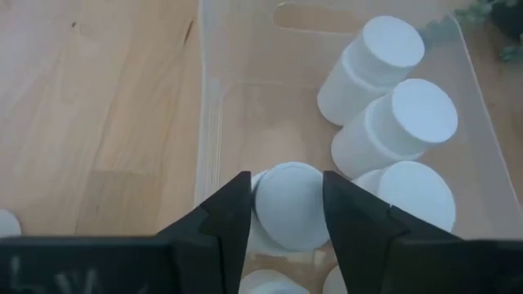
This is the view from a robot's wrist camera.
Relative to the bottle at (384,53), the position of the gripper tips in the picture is lower.
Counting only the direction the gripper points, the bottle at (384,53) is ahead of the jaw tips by 44 mm.
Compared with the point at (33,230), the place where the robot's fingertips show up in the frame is higher.
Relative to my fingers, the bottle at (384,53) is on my right.
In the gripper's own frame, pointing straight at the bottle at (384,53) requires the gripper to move up.
